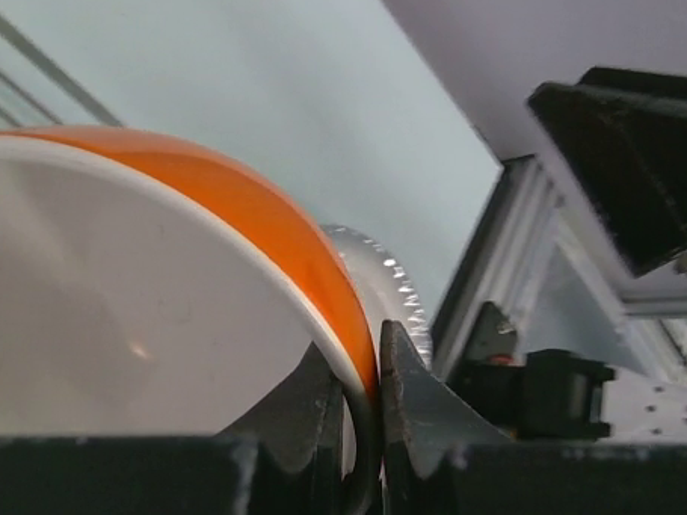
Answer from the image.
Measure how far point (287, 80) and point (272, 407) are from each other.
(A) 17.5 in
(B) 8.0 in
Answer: A
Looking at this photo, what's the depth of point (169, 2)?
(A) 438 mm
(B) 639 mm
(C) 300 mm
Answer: A
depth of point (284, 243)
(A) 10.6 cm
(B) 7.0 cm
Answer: A
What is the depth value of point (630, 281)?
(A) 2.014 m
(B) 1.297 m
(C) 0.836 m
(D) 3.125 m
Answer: C
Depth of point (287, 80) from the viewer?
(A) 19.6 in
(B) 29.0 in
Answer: A
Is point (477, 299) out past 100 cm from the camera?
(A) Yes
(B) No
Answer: B
